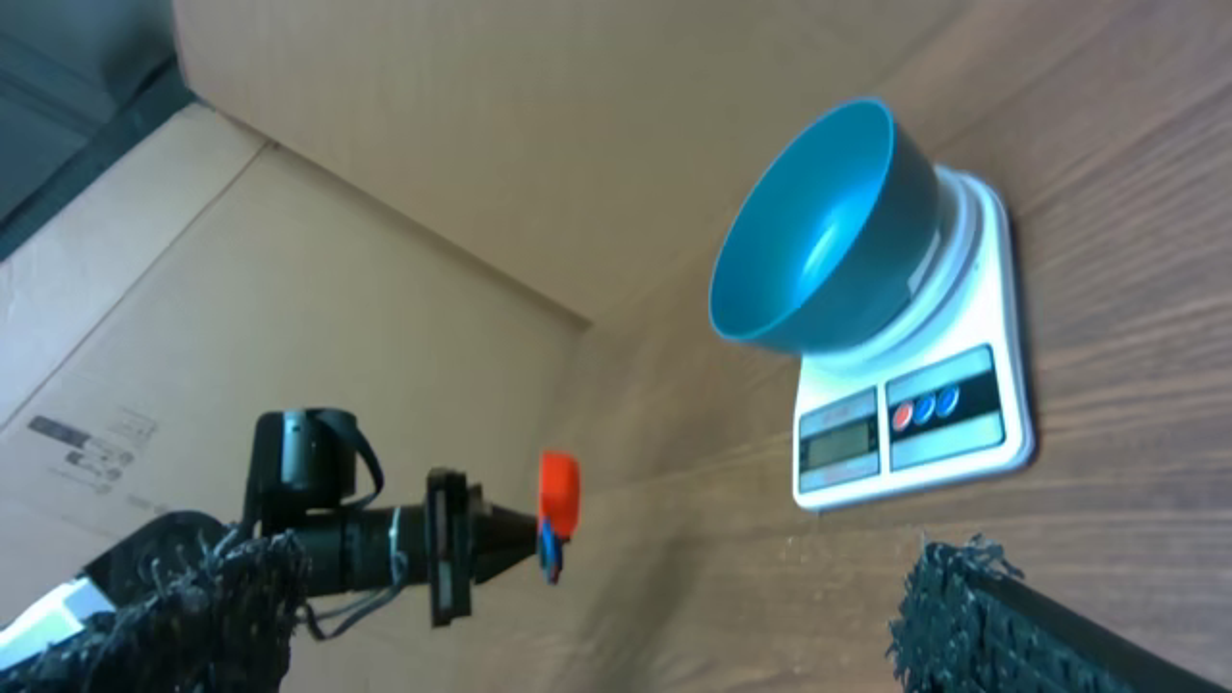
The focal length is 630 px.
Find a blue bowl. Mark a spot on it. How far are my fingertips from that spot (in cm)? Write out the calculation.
Where the fingertips would meet: pixel (609, 573), depth ≈ 9.5 cm
Blue bowl: pixel (832, 231), depth ≈ 44.9 cm
Ahead = object depth - fingertip depth = 44.9 - 9.5 = 35.4 cm
Right of the fingertips ≈ 16.0 cm
Down from the fingertips ≈ -11.5 cm
Total distance = √(ahead² + right² + down²) = √(35.4² + 16.0² + (-11.5)²) = 40.5 cm
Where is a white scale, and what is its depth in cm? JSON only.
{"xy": [913, 412], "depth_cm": 34.1}
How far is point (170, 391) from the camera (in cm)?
84.4
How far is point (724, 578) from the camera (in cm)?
45.0
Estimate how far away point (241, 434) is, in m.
0.867
